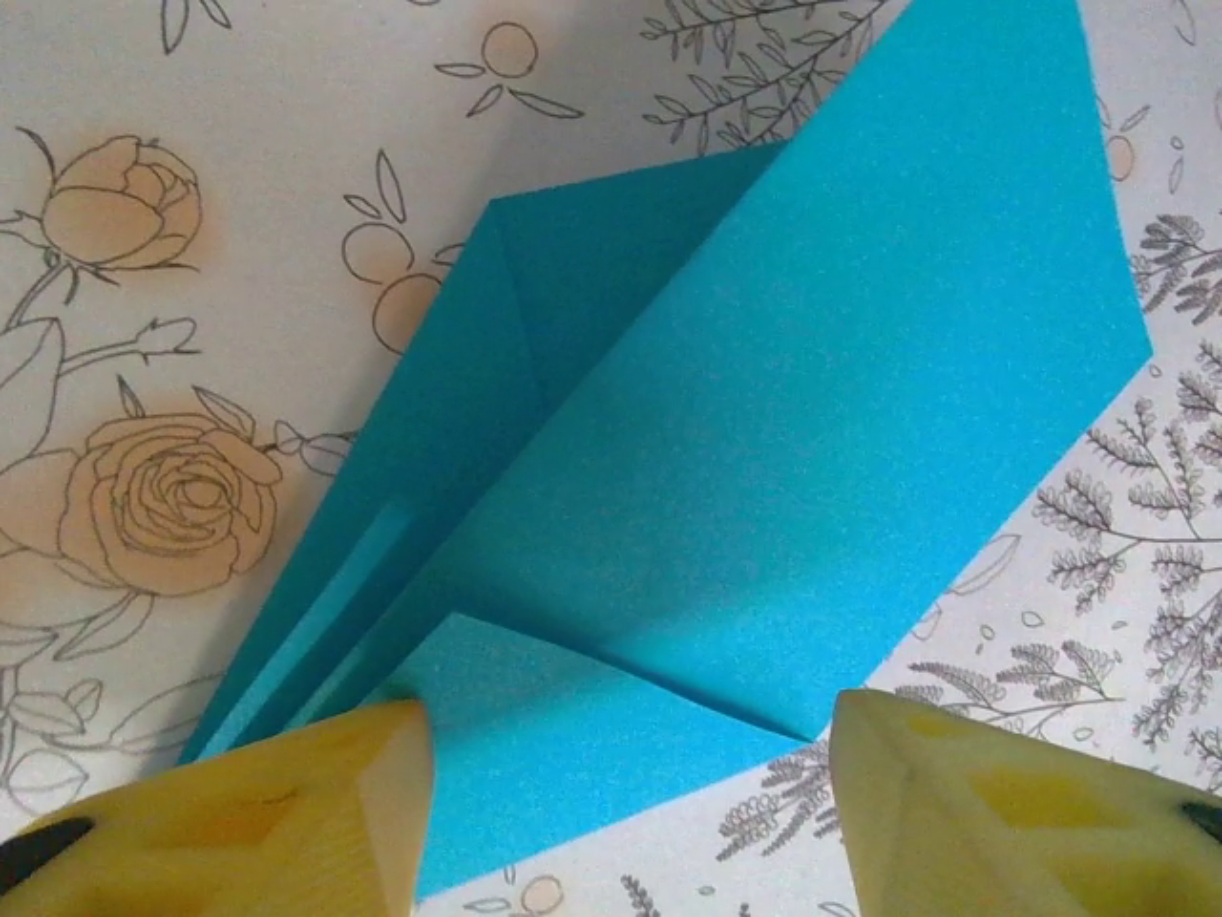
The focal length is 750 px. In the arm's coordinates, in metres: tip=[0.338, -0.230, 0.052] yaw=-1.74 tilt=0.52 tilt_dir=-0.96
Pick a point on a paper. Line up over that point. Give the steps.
Paper: pixel (684, 530)
Where the gripper would land: (593, 690)
Error right in the picture ≈ 0.011 m
Error up in the picture ≈ 0.023 m
Picture right, in the arm's axes = (cos(yaw), sin(yaw)) = (cos(-1.74), sin(-1.74)) = (-0.168, -0.986)
Picture up, in the arm's axes = (-sin(yaw), cos(yaw)) = (0.986, -0.168)
Move = error right × picture right + error up × picture up = 0.011 × (-0.168, -0.986) + 0.023 × (0.986, -0.168) = (0.021, -0.015) m
Target = tip + move = (0.338, -0.230) + (0.021, -0.015) = (0.359, -0.245) m
Distance to move = √(0.021² + (-0.015)²) = 0.026 m
Already lined up (within 0.02 m)? 0.026 ≥ 0.02, so no
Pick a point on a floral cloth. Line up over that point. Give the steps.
Floral cloth: pixel (249, 186)
Where the gripper would land: (593, 690)
Error right in the picture ≈ -0.043 m
Error up in the picture ≈ 0.072 m
Picture right, in the arm's axes = (cos(yaw), sin(yaw)) = (cos(-1.74), sin(-1.74)) = (-0.168, -0.986)
Picture up, in the arm's axes = (-sin(yaw), cos(yaw)) = (0.986, -0.168)
Move = error right × picture right + error up × picture up = -0.043 × (-0.168, -0.986) + 0.072 × (0.986, -0.168) = (0.078, 0.030) m
Target = tip + move = (0.338, -0.230) + (0.078, 0.030) = (0.416, -0.200) m
Distance to move = √(0.078² + 0.030²) = 0.084 m
Already lined up (within 0.02 m)? 0.084 ≥ 0.02, so no
